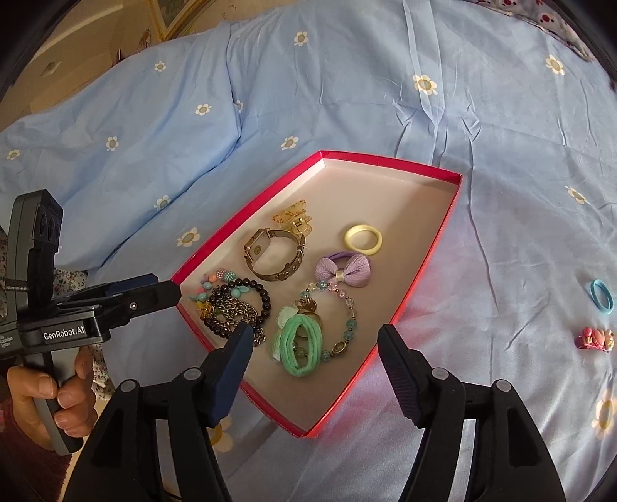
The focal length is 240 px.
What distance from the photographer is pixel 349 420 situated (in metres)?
0.127

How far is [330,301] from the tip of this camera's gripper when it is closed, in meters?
0.062

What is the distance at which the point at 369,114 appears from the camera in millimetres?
388

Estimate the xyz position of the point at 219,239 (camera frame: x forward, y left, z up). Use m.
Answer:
(0.260, 0.109, 0.030)

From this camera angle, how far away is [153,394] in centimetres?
6.1

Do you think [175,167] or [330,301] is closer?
[330,301]

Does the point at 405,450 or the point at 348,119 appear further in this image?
the point at 348,119

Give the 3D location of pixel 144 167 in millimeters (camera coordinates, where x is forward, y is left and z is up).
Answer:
(469, 445, 257)

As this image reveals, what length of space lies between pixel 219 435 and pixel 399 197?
292 millimetres

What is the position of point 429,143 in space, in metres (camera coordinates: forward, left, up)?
(0.341, -0.203, 0.213)

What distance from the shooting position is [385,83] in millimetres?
343

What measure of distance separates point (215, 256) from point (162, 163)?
453 mm

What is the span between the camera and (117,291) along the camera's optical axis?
11.2cm

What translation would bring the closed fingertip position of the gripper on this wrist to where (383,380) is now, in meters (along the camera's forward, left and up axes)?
(0.010, -0.045, -0.040)

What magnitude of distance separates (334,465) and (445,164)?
1.267 feet

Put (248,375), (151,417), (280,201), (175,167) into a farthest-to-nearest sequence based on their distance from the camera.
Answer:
(175,167)
(280,201)
(248,375)
(151,417)

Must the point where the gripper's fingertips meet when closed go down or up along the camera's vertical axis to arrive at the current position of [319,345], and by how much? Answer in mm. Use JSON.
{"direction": "down", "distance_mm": 19}

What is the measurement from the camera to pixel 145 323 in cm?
25.1

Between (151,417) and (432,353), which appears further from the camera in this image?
(432,353)

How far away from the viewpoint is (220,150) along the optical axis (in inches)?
23.09

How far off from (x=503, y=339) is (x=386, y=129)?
395 millimetres

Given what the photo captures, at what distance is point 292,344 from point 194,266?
15.4cm

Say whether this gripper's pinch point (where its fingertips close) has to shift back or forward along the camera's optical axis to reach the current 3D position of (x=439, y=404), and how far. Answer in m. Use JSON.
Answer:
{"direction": "back", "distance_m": 0.072}

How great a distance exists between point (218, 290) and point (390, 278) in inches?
6.22

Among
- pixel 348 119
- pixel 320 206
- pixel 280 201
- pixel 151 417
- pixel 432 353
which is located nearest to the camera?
pixel 151 417

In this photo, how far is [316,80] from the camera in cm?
42.3

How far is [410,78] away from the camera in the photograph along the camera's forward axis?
1.008 ft
